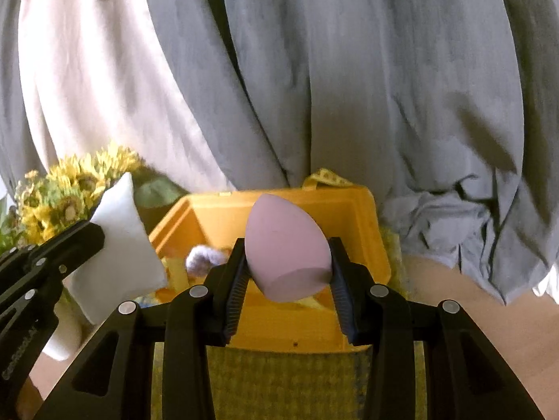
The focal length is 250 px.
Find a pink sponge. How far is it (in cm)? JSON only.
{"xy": [287, 247], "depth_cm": 9.2}
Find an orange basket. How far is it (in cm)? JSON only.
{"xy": [213, 220], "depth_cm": 39.3}
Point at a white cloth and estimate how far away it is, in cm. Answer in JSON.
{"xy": [98, 80], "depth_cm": 34.1}
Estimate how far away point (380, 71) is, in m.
0.279
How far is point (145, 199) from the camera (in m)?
0.369
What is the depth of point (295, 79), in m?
0.326
